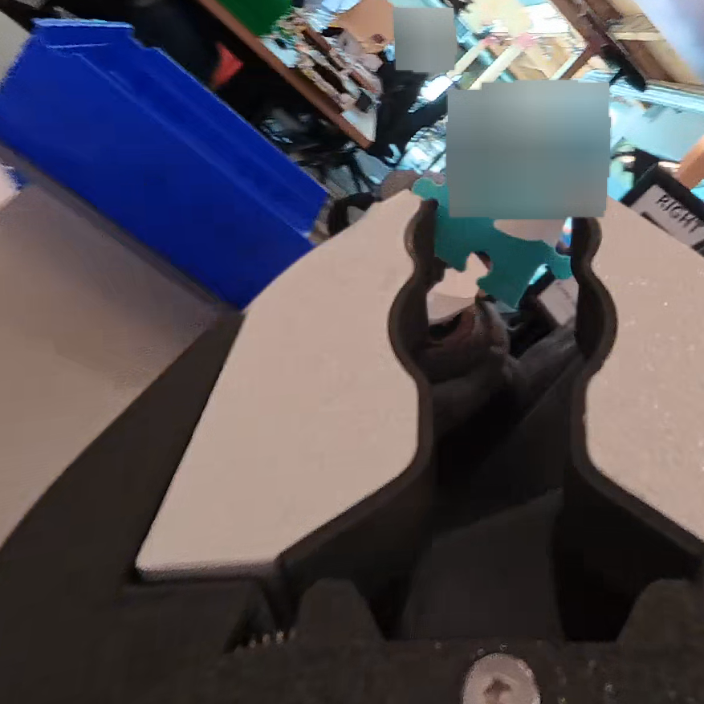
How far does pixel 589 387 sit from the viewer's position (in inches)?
3.07

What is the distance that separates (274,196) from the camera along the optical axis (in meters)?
0.81

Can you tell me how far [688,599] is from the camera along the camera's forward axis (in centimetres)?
5.7

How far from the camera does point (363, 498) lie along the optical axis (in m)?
0.07

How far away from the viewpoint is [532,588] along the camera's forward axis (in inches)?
16.35

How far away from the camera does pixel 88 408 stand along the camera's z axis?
0.45 metres

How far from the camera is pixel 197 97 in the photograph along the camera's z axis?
76.1cm
